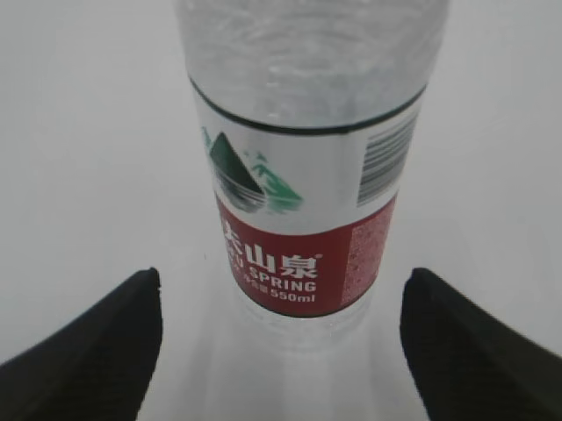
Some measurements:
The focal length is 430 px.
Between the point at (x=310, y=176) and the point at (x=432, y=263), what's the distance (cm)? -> The distance is about 13.2 centimeters.
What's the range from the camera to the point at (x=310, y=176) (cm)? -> Roughly 10.5 centimeters.
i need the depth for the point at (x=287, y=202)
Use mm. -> The point at (x=287, y=202) sits about 113 millimeters away.
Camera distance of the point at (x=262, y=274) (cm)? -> Roughly 14.5 centimeters from the viewpoint.
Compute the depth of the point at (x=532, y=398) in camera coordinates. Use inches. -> Its depth is about 2.6 inches.
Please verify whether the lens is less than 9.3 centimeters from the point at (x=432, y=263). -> Nope.
